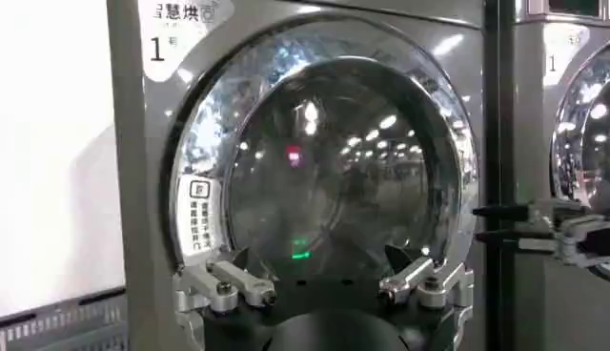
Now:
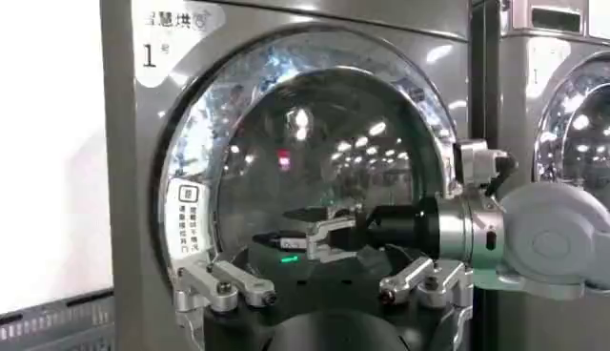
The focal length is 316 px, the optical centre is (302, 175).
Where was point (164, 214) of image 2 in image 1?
[175, 211]
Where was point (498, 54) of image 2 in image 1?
[514, 42]
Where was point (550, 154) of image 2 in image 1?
[567, 145]
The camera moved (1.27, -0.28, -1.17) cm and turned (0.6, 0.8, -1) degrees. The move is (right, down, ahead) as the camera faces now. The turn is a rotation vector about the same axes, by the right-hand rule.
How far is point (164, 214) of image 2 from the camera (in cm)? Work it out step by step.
Match in image 1: (175, 211)
Lens distortion: small
With the camera's turn undone = (175, 211) rotated by (-0.6, -0.8, 1) degrees = (169, 212)
Parallax in x = 169 - 164 = 5 px, too small to triangulate
Depth ≈ 46.1 cm
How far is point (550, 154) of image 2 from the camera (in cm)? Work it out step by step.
Match in image 1: (567, 145)
Lens distortion: small
With the camera's turn undone = (567, 145) rotated by (-0.6, -0.8, 1) degrees = (560, 153)
Parallax in x = 560 - 550 = 10 px
Pixels from centre = 560 - 302 = 258 px
Depth = (focal length × move right - pixels from centre × move ahead) / parallax = (316 × 1.27 - 258 × (-1.17)) / 10 = (401.32 - (-301.86)) / 10 = 703.18 / 10 = 70.3 cm
